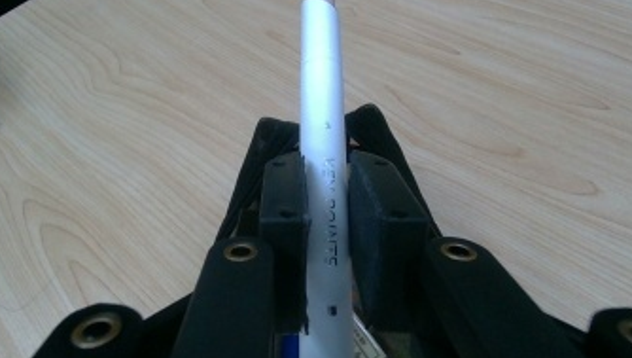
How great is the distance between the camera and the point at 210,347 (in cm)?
5.2

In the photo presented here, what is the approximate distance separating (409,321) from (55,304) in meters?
0.22

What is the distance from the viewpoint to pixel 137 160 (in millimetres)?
277

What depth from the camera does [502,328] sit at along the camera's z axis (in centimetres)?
5.7

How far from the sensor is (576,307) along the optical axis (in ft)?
0.67

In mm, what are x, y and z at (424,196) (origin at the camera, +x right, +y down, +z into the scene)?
(62, 10, 243)

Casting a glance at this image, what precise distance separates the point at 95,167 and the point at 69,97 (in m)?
0.09

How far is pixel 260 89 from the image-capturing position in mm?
305

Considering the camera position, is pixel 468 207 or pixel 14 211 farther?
pixel 14 211

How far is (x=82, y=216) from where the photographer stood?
255 millimetres

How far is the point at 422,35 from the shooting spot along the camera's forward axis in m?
0.32

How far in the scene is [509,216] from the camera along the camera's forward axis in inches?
9.14

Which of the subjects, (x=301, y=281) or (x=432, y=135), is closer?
(x=301, y=281)

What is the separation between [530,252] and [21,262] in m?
0.29

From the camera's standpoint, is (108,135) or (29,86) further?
(29,86)

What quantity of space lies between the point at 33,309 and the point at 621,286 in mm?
307

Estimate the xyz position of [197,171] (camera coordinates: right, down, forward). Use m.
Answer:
(-0.078, -0.005, 0.267)

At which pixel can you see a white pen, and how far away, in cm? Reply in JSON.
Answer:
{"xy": [322, 122], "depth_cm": 10.5}
